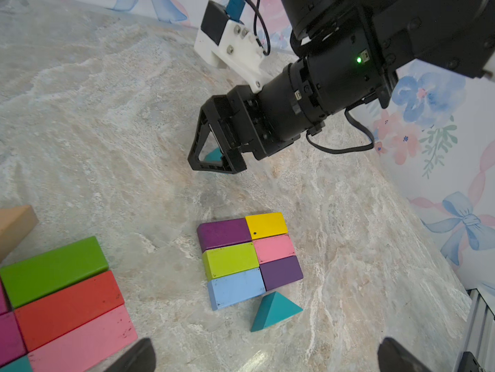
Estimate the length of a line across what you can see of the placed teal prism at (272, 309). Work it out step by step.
True size: about 3.1 cm
Edges: (265, 295), (278, 322)
Apparent size = sqrt((278 - 265)^2 + (322 - 295)^2) = 30 px
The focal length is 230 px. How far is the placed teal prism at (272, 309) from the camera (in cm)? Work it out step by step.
Depth = focal length * true size / apparent size = 230 * 3.1 / 30 = 23.8 cm
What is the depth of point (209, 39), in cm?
24.1
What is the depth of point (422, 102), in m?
0.560
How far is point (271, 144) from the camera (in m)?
0.239
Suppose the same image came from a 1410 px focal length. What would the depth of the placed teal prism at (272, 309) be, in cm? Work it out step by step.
Depth = focal length * true size / apparent size = 1410 * 3.1 / 30 = 145.7 cm
